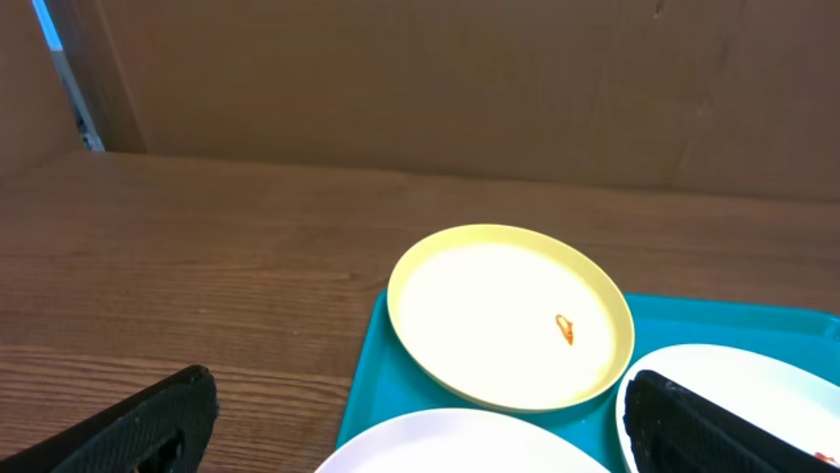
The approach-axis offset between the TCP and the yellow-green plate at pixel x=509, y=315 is 212 millimeters.
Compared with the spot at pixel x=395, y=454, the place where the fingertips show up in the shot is higher.
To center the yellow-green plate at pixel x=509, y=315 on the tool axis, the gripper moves 71 millimeters to the right and 137 millimeters down.
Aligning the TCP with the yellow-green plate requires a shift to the right.
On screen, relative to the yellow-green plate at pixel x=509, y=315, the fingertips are lower.
